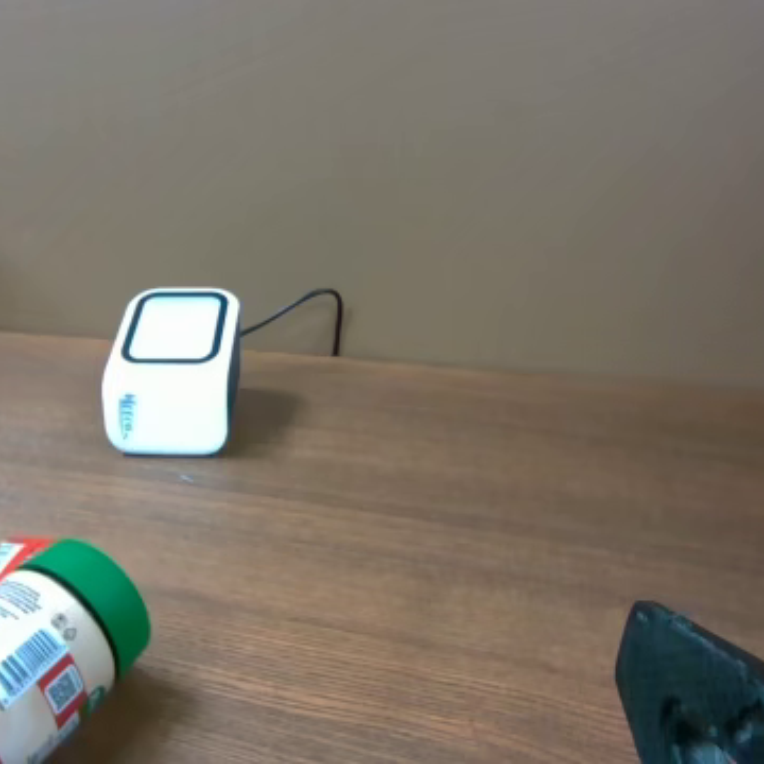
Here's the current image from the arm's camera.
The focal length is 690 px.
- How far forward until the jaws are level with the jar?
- 13.1 centimetres
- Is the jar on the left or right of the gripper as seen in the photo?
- Left
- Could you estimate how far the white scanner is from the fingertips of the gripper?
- 39.2 centimetres
